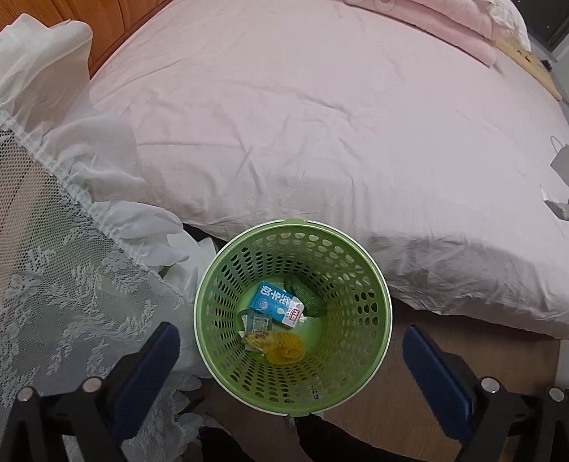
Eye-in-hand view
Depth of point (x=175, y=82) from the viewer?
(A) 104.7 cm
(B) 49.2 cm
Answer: B
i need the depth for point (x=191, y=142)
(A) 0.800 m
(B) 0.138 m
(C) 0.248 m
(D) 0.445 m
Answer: D
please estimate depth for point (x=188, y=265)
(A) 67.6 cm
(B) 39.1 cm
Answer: B
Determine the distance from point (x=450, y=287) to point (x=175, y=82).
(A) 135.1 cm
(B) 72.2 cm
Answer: B
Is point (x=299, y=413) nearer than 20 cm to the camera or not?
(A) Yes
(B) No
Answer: B
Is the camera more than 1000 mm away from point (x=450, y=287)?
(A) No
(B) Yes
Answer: A
